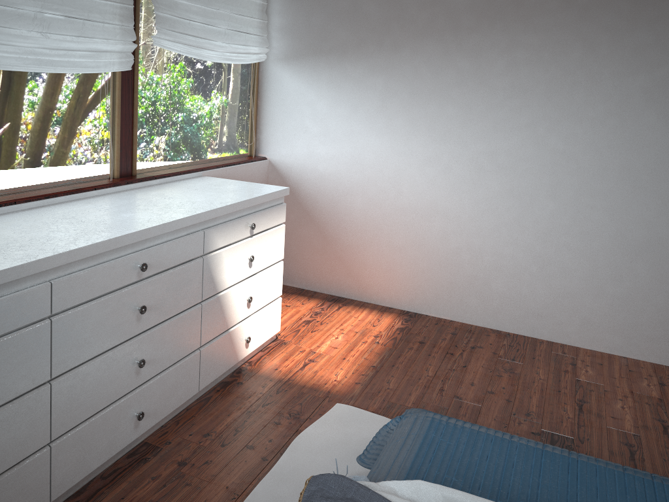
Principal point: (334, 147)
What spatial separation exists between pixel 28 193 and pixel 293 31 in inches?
83.2

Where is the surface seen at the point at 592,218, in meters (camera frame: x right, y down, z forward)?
(1.50, 0.41, 3.30)

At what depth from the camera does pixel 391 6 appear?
3.69m

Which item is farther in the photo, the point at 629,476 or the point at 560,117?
the point at 560,117

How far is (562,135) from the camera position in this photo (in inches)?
131

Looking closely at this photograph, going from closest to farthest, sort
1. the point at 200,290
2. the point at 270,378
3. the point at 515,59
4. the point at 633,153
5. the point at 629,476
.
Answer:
the point at 629,476
the point at 200,290
the point at 270,378
the point at 633,153
the point at 515,59

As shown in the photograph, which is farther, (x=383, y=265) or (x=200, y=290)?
(x=383, y=265)

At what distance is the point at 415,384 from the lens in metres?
2.85

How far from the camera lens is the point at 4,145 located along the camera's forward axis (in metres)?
2.36

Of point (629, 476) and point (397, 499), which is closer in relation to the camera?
point (397, 499)

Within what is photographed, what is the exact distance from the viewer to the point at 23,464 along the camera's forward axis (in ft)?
5.70

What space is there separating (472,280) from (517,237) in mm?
400

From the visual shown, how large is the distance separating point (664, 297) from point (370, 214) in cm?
178

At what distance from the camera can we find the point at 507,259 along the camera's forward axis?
138 inches

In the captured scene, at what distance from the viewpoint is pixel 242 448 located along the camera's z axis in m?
2.27

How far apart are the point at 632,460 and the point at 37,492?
2.22 m

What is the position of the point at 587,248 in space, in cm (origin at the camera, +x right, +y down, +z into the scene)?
(148, 59, 332)

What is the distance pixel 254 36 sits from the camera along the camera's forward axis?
3.87 meters

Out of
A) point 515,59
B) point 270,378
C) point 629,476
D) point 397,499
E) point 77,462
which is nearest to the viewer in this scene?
point 397,499

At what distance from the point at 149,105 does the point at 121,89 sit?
23 cm

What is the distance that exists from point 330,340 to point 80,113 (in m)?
1.83

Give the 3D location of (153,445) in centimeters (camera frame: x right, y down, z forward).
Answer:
(-72, 118, 226)

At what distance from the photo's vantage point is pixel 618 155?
3224 millimetres
